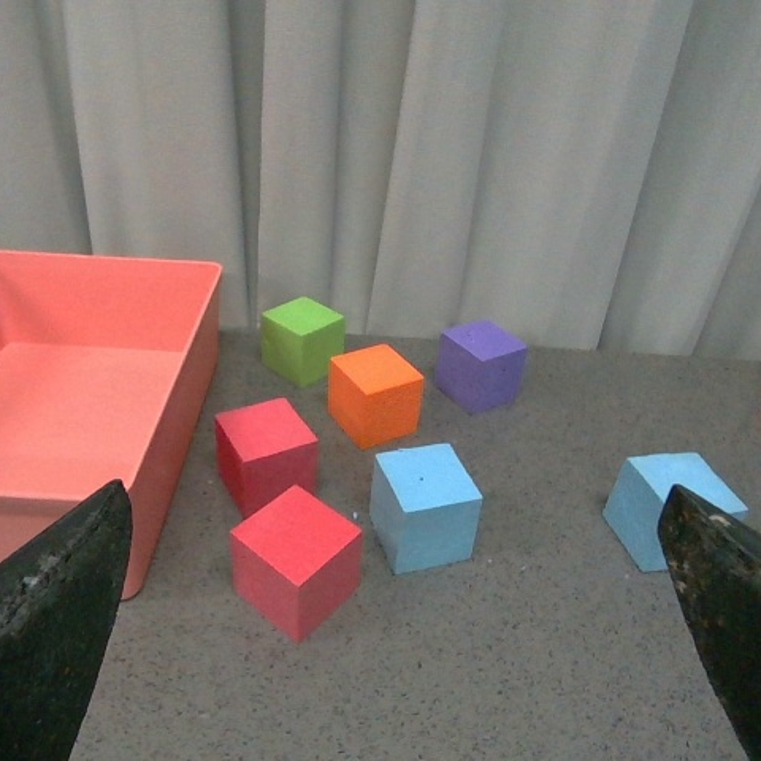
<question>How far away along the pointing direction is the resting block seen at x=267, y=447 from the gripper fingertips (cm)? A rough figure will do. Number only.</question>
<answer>30</answer>
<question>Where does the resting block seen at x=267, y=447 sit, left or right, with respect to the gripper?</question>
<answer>left</answer>
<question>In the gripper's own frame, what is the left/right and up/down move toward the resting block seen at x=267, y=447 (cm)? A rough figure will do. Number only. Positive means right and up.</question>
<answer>-6, -20</answer>
